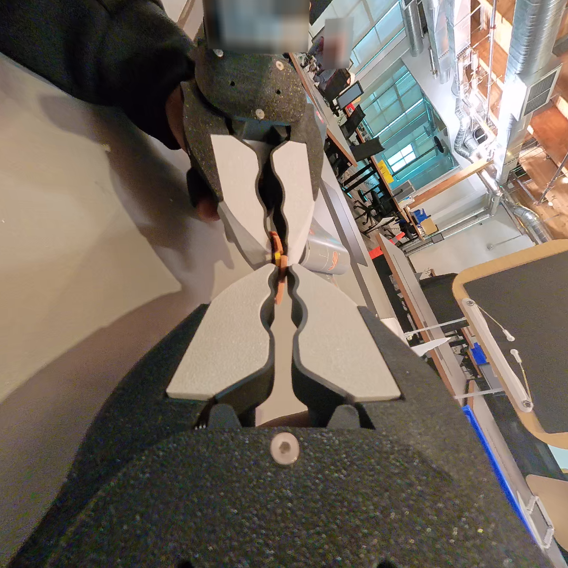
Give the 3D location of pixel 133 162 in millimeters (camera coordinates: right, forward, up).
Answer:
(-128, 202, 103)

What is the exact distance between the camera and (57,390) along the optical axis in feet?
0.372

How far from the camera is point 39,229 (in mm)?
134

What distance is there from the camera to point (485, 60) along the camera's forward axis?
173.31 inches

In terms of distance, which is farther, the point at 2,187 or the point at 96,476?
the point at 2,187

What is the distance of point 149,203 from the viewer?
0.648 feet

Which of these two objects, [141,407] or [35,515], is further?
[35,515]

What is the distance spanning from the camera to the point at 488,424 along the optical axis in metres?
1.569

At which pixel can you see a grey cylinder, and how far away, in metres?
[325, 258], 0.338 metres

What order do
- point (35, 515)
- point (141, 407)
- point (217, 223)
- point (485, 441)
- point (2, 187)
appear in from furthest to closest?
1. point (485, 441)
2. point (217, 223)
3. point (2, 187)
4. point (35, 515)
5. point (141, 407)

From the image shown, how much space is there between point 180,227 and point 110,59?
0.129 metres

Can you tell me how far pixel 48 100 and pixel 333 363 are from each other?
25.8 centimetres

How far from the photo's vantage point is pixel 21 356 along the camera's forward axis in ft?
0.359

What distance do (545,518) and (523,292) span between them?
1.713 metres

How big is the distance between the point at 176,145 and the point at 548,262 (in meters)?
0.670

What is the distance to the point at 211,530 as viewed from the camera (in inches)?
1.55

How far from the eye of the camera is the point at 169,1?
37.7 centimetres

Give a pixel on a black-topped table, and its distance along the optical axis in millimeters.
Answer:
(523, 323), 456 millimeters

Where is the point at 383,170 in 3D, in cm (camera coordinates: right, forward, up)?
(181.5, 438.1, 209.6)
